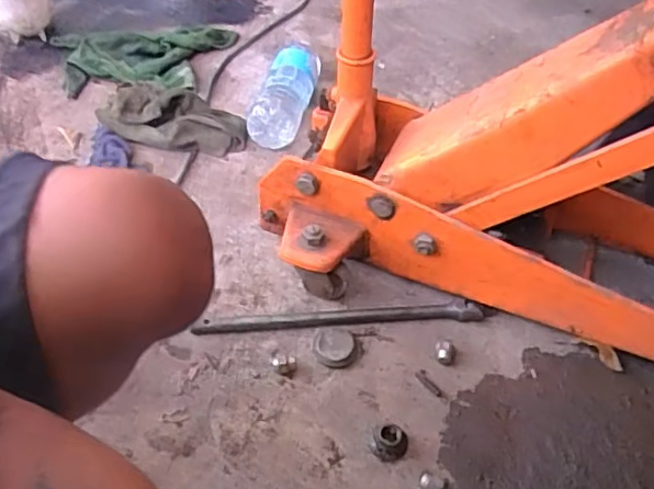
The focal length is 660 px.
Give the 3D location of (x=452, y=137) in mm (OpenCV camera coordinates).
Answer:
(137, -117, 719)

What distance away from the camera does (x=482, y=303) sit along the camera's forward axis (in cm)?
81.4

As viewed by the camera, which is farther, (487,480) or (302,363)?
(302,363)

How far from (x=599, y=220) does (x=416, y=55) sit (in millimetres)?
559

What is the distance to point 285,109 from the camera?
1.032 meters

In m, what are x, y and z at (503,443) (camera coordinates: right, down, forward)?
(0.194, 0.219, 0.722)

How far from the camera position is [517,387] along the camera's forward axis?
769 millimetres

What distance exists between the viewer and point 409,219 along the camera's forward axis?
77.3 centimetres

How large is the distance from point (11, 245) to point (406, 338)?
0.559 metres

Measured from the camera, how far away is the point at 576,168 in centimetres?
65.2

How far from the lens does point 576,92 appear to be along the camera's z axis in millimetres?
622

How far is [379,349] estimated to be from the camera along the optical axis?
791 millimetres

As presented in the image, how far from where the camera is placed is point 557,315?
2.535ft

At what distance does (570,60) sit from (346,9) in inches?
9.50

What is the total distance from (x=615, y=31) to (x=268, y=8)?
0.865 metres

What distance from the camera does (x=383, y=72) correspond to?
120.2cm

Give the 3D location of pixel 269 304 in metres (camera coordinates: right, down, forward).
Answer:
(-0.073, 0.076, 0.834)

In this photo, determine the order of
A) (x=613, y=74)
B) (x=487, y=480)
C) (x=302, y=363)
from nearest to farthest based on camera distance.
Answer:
(x=613, y=74), (x=487, y=480), (x=302, y=363)

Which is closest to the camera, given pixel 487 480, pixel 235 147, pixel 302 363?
pixel 487 480

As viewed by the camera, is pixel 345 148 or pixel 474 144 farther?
pixel 345 148

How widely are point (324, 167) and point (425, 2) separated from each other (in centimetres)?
79.6

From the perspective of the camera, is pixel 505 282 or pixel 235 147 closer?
pixel 505 282

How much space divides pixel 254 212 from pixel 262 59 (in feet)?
1.340
